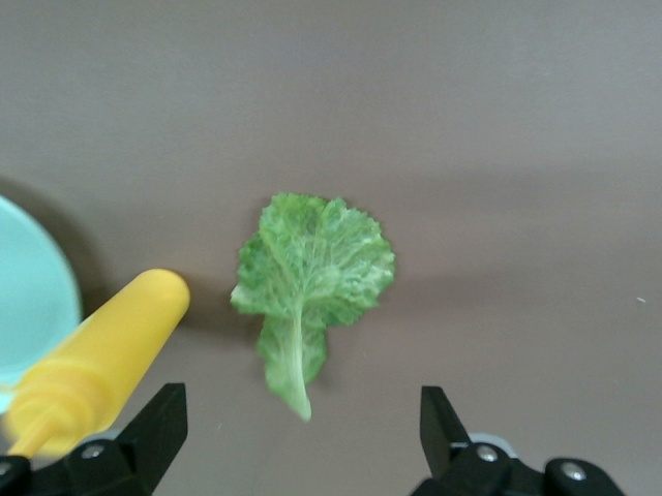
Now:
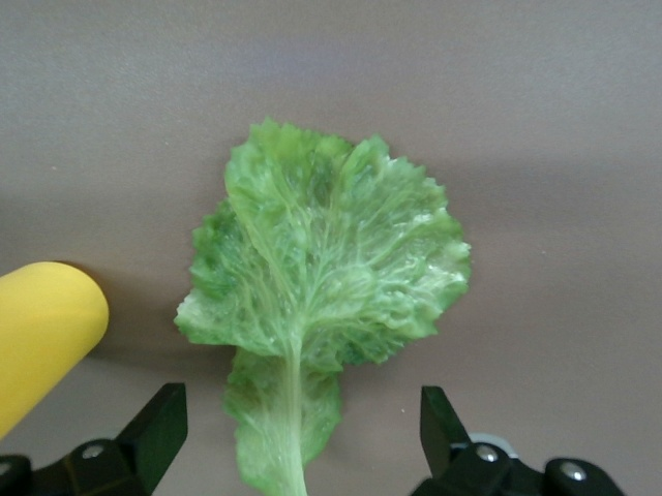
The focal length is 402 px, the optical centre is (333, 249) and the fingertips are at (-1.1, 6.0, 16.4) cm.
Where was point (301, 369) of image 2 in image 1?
[302, 326]
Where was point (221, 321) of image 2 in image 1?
[256, 300]
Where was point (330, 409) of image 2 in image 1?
[319, 352]
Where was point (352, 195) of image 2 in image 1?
[326, 230]
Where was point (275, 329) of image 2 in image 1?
[286, 303]
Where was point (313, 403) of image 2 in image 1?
[309, 347]
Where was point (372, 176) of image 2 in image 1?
[337, 219]
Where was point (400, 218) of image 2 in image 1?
[355, 240]
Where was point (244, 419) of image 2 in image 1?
[270, 356]
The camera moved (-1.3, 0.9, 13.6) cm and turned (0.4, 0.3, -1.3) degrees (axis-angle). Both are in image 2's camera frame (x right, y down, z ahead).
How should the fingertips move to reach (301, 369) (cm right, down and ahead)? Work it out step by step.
Same point in image 1: (302, 326)
Lens distortion: small
With the camera's turn undone = (302, 326) rotated by (-0.4, -0.3, 1.3) degrees = (298, 328)
Parallax in y = 328 - 369 = -41 px
Pixels from centre = 328 - 249 = 79 px
Depth = (focal length * move down - pixels from centre * move ahead) / parallax = (402 * 0.9 - 79 * 13.6) / (-41) = (361.8 - 1074.4) / (-41) = -712.6 / (-41) = 17.4 cm
Right of the camera = (x - centre x) * depth / focal length = (301 - 333) * 17.4 / 402 = -1.4 cm
Down from the camera = (y - centre y) * depth / focal length = (369 - 249) * 17.4 / 402 = 5.2 cm
From the fingertips = (right, down, depth) - fingertips = (-1.4, 5.2, 17.4) - (-1.1, 6.0, 16.4) = (-0.3, -0.8, 1.0) cm
Would closing now pinch that exact spot? maybe
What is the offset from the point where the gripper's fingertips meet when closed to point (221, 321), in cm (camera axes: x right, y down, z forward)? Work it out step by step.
Same point in image 1: (256, 300)
Lens distortion: small
With the camera's turn undone = (256, 300) rotated by (-0.4, -0.3, 1.3) degrees = (253, 301)
Parallax in x = 253 - 221 = 32 px
Pixels from centre = 253 - 333 = -80 px
Depth = (focal length * move right - pixels from centre * move ahead) / parallax = (402 * (-1.3) - (-80) * 13.6) / 32 = (-522.6 - (-1088)) / 32 = 565.4 / 32 = 17.7 cm
Right of the camera = (x - centre x) * depth / focal length = (221 - 333) * 17.7 / 402 = -4.9 cm
Down from the camera = (y - centre y) * depth / focal length = (321 - 249) * 17.7 / 402 = 3.2 cm
From the fingertips = (right, down, depth) - fingertips = (-4.9, 3.2, 17.7) - (-1.1, 6.0, 16.4) = (-3.8, -2.8, 1.3) cm
Would closing now pinch that exact spot? no
